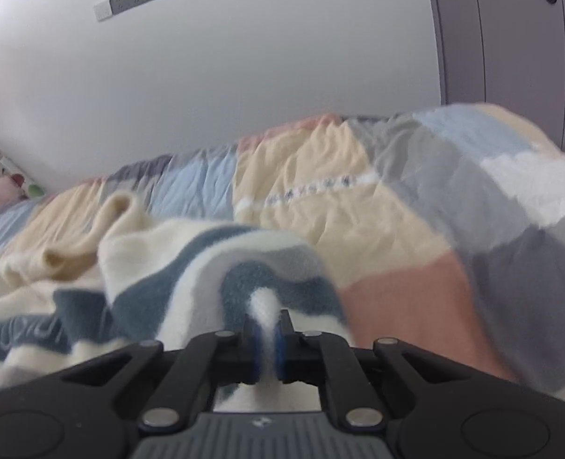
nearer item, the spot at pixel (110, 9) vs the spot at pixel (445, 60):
the spot at pixel (110, 9)
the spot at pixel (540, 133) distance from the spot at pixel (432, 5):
120 centimetres
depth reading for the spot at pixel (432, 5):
128 centimetres
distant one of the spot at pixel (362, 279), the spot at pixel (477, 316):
the spot at pixel (362, 279)
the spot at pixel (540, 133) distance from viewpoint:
51 centimetres
